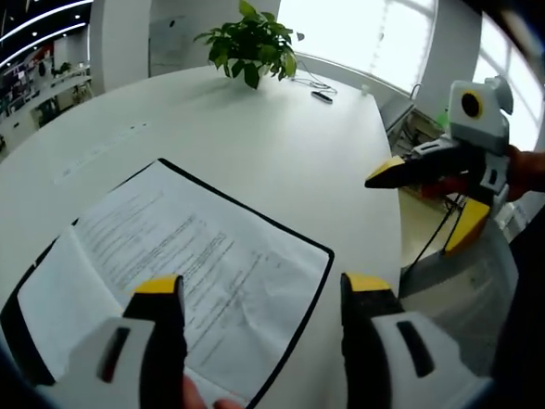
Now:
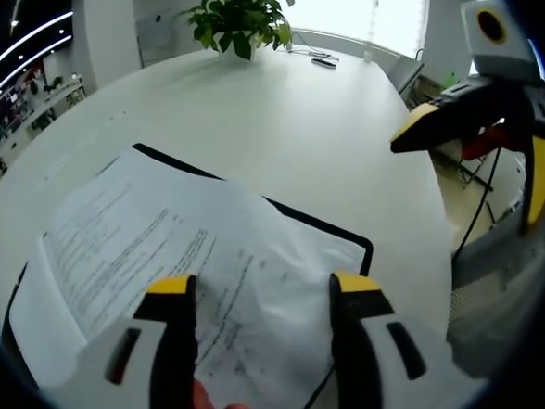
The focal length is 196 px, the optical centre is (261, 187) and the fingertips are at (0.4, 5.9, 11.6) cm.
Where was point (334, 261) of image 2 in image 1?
[308, 261]
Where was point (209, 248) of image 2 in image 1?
[228, 245]
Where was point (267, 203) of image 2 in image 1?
[267, 220]
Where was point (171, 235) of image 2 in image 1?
[198, 234]
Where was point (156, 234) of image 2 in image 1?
[186, 232]
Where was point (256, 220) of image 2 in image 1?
[262, 231]
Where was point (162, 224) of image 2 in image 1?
[191, 226]
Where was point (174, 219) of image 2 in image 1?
[200, 223]
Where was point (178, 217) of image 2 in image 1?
[203, 221]
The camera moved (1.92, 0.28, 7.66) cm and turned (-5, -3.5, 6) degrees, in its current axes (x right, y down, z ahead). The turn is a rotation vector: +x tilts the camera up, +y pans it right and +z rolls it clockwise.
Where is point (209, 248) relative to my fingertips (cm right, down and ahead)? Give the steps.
Same point in image 1: (228, 245)
Lens distortion: small
Corrected for the turn = (228, 245) rotated by (5, 3.5, -6) degrees = (246, 229)
Parallax in x = 246 - 209 = 37 px
Pixels from centre = 246 - 261 = -15 px
Depth = (focal length * move right - pixels from centre * move ahead) / parallax = (196 * 1.92 - (-15) * 7.66) / 37 = (376.32 - (-114.9)) / 37 = 491.22 / 37 = 13.3 cm
Right of the camera ≈ -3.8 cm
Down from the camera ≈ 4.4 cm
Offset = (right, down, depth) - fingertips = (-3.8, 4.4, 13.3) - (0.4, 5.9, 11.6) = (-4.2, -1.5, 1.7) cm
Between the fingers? no
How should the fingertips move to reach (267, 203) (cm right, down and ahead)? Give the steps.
Same point in image 1: (267, 220)
Lens distortion: too large to triangulate
Depth by eye ≈ 16.4 cm
Right of the camera = (x - centre x) * depth / focal length = (267 - 261) * 16.4 / 196 = 0.5 cm
Down from the camera = (y - centre y) * depth / focal length = (203 - 187) * 16.4 / 196 = 1.3 cm
Offset = (right, down, depth) - fingertips = (0.5, 1.3, 16.4) - (0.4, 5.9, 11.6) = (0.1, -4.6, 4.8) cm
Between the fingers? no
